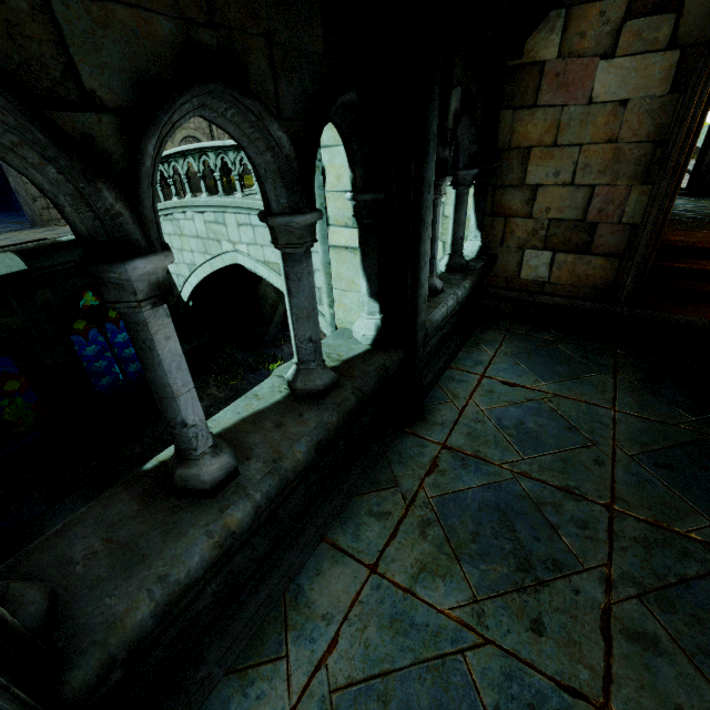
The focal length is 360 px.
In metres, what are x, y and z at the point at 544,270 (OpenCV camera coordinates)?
(2.90, -1.30, 5.44)

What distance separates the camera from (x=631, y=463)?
3.14m

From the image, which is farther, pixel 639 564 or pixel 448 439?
pixel 448 439

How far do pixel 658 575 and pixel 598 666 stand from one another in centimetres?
81

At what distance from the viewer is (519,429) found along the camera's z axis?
140 inches

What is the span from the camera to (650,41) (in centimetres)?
387

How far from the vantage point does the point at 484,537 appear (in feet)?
8.60

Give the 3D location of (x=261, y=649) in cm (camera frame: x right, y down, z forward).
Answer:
(-55, 174, 210)

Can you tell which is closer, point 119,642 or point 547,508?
point 119,642

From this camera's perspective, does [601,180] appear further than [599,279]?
No

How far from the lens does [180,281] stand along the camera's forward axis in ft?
37.8

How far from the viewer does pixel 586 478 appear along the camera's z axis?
302 cm

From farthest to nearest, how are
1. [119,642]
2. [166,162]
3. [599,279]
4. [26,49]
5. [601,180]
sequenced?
[166,162]
[599,279]
[601,180]
[119,642]
[26,49]

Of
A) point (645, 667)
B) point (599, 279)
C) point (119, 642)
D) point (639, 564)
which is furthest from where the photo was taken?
point (599, 279)

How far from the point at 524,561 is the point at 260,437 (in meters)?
2.00

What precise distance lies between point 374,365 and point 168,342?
1.70m

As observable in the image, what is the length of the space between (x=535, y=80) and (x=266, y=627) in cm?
634

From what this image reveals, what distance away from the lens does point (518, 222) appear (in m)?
5.34

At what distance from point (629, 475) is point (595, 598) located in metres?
1.25

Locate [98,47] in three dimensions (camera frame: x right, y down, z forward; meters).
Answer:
(-0.79, -0.95, 1.09)

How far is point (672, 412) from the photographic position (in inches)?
145

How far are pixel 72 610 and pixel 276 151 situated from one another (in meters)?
2.23

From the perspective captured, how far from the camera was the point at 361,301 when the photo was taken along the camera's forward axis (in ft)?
10.6
